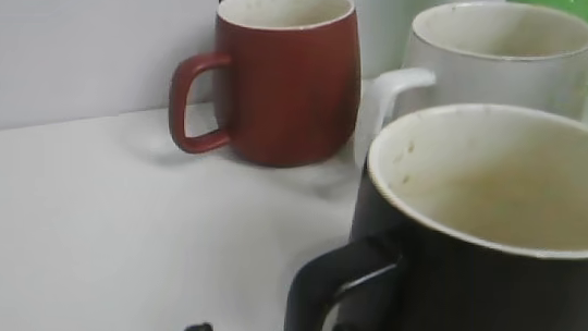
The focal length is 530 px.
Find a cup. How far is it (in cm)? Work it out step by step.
Location: (285, 56)
Opposite edges: (173, 76), (359, 76)
Apparent size = 359 - 173 = 186 px
Real size ≈ 10.6 cm
Distance = focal length * real size / apparent size = 530 * 10.6 / 186 = 30.2 cm
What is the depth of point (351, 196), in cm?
29.5
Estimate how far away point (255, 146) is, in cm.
31.2
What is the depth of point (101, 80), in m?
0.374
